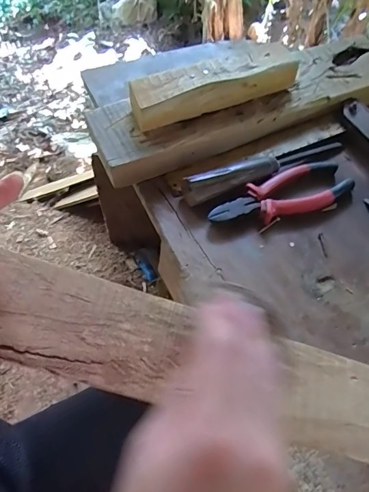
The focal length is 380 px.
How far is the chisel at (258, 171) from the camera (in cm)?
47.0
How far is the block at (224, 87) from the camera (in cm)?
47.7
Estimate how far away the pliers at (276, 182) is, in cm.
45.4
